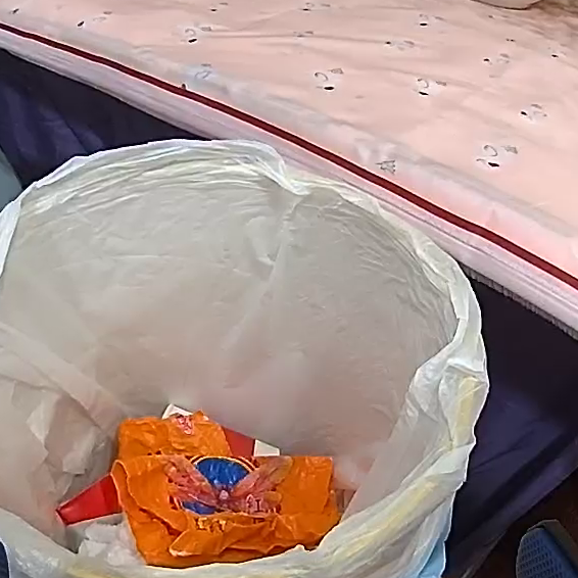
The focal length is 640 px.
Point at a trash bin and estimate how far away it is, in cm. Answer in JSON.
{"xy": [229, 283], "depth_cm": 39.5}
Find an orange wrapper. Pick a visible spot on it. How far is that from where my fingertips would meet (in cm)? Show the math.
Where the fingertips would meet: at (270, 534), depth ≈ 12.9 cm
Orange wrapper: at (195, 503), depth ≈ 38.5 cm
Forward = object depth - fingertip depth = 38.5 - 12.9 = 25.6 cm
Right of the fingertips ≈ -4.4 cm
Down from the fingertips ≈ 5.3 cm
Straight-line distance = sqrt(forward^2 + right^2 + down^2) = sqrt(25.6^2 + (-4.4)^2 + 5.3^2) = 26.5 cm
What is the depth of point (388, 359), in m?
0.34
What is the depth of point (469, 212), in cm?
30.7
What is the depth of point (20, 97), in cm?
79.4
